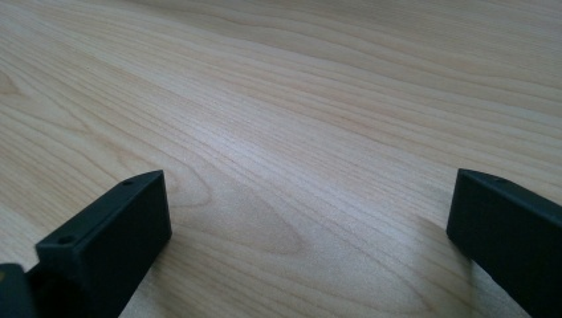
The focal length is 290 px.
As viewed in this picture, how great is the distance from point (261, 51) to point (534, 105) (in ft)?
0.322

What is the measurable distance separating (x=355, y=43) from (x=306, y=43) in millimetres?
20

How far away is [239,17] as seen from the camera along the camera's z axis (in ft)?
0.431

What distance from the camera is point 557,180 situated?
7.8 cm

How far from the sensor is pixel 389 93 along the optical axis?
0.326 ft

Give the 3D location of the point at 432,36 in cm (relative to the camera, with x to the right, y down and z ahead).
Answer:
(6.5, -5.3, 12.3)

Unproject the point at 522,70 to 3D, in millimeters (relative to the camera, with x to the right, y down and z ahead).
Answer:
(92, -33, 108)

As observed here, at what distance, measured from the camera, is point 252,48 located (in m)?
0.116

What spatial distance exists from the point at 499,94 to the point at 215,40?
0.108 m

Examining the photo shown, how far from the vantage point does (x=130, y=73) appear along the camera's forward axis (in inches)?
4.17

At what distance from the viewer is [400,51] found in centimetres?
11.6

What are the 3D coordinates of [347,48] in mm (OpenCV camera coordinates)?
(27, -45, 116)

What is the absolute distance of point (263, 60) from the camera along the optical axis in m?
0.111

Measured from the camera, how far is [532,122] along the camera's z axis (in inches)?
3.60

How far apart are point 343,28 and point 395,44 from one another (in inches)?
0.92

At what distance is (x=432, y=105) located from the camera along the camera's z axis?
9.6cm

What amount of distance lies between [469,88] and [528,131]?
23 millimetres
